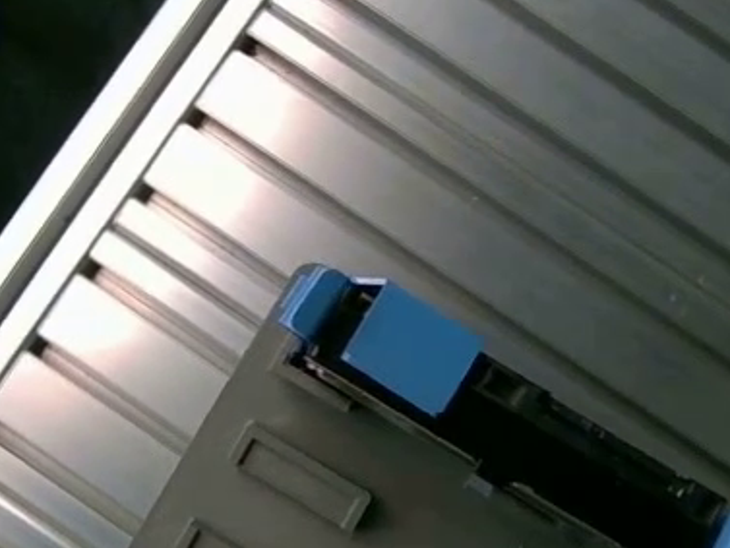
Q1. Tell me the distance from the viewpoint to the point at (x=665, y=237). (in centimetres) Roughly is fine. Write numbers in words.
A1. Thirty-four centimetres.

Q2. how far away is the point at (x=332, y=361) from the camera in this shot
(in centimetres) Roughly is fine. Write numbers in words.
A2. Seventeen centimetres.

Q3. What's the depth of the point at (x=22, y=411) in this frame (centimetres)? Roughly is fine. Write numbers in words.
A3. Thirty-two centimetres.

